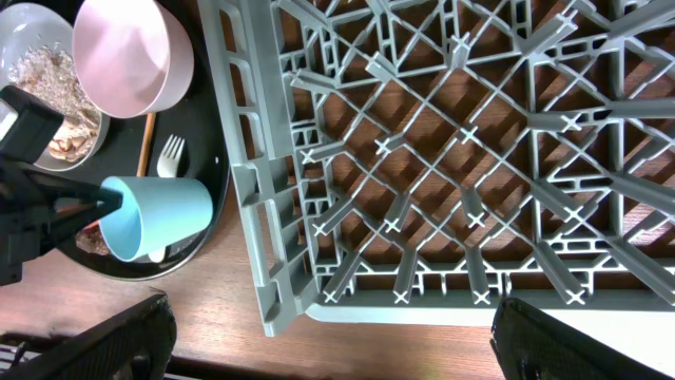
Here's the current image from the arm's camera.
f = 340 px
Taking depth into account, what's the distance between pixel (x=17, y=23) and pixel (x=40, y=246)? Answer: ~30.7 cm
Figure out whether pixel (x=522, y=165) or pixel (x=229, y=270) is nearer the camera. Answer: Pixel (x=522, y=165)
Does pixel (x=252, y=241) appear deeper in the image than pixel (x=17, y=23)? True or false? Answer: False
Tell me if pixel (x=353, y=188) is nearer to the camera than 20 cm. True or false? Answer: False
